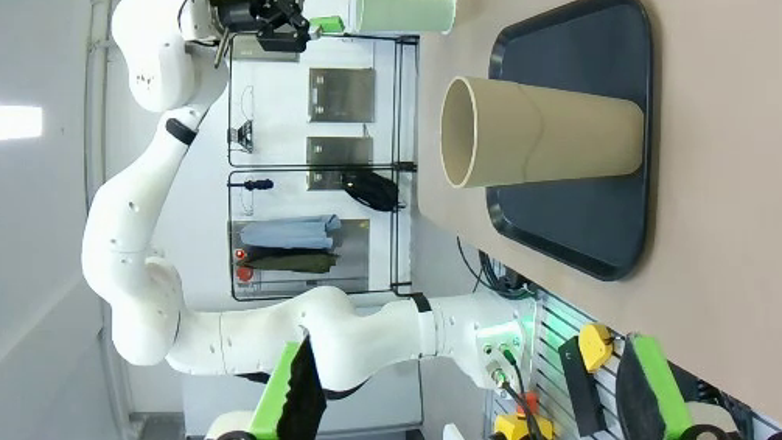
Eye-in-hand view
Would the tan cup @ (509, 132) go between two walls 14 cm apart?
yes

